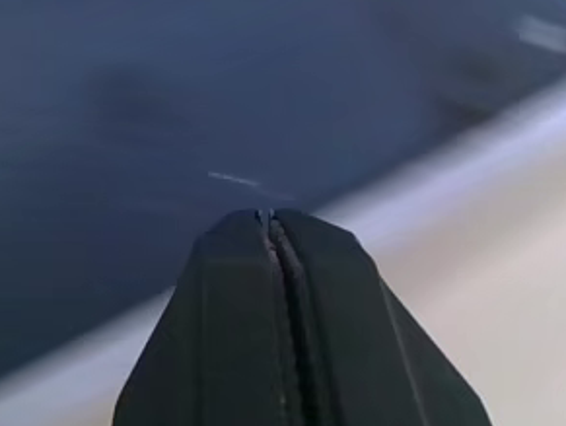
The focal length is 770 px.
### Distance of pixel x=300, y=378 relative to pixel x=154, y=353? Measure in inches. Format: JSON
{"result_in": 0.5}

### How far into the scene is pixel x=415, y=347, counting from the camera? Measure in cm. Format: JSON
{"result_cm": 7.3}

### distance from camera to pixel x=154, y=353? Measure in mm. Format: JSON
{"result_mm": 70}

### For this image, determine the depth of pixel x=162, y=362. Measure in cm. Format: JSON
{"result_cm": 6.8}

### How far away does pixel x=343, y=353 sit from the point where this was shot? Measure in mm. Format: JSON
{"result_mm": 68}

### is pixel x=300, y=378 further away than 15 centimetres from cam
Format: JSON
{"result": false}

